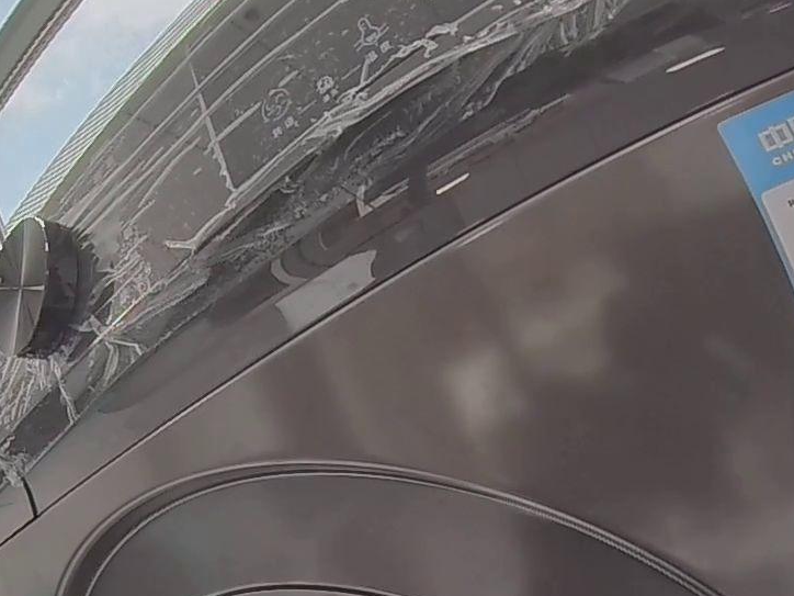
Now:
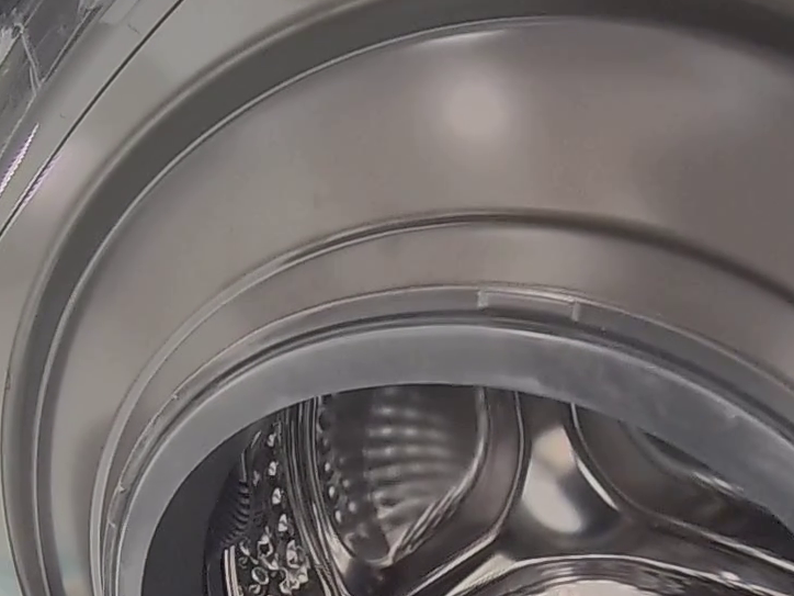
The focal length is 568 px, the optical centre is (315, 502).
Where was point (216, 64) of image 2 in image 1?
[209, 466]
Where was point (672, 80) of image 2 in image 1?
[506, 551]
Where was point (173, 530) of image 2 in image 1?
out of view
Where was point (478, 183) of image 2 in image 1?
[383, 582]
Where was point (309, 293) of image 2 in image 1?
out of view
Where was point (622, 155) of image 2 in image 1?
[471, 586]
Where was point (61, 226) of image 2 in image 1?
[97, 522]
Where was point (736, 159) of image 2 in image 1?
out of view
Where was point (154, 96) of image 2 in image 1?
[165, 468]
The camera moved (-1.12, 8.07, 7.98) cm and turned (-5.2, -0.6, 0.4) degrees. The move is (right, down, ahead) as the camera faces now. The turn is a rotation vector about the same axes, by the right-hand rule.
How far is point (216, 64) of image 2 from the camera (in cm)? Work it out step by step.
In image 1: (209, 466)
Lens distortion: too large to triangulate
Depth by eye ≈ 12.2 cm
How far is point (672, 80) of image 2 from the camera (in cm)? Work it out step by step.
In image 1: (506, 551)
Lens distortion: too large to triangulate
Depth by eye ≈ 8.2 cm
